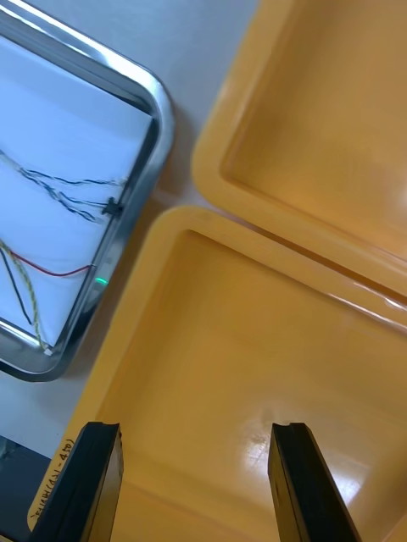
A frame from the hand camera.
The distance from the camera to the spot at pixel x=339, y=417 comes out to 29.7 cm.
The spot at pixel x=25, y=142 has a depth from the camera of 25.3 cm.
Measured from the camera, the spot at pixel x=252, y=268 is 26.8 cm away.
